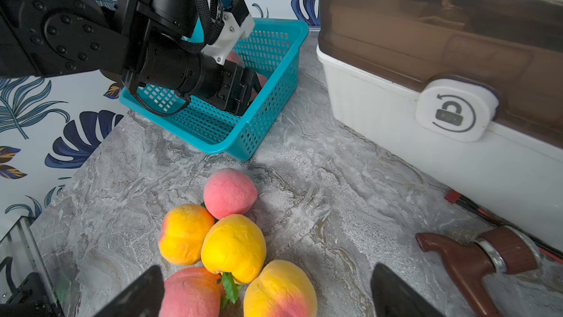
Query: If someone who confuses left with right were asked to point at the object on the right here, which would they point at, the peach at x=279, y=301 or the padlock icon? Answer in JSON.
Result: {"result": "the peach"}
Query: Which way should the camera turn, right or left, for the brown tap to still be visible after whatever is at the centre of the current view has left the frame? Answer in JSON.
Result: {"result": "right"}
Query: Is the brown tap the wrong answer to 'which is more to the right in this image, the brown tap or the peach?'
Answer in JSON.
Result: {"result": "no"}
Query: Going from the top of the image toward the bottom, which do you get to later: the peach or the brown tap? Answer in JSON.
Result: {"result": "the peach"}
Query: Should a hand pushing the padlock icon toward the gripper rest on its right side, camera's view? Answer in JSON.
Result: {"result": "yes"}
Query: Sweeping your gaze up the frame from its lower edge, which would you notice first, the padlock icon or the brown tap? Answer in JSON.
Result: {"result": "the brown tap"}
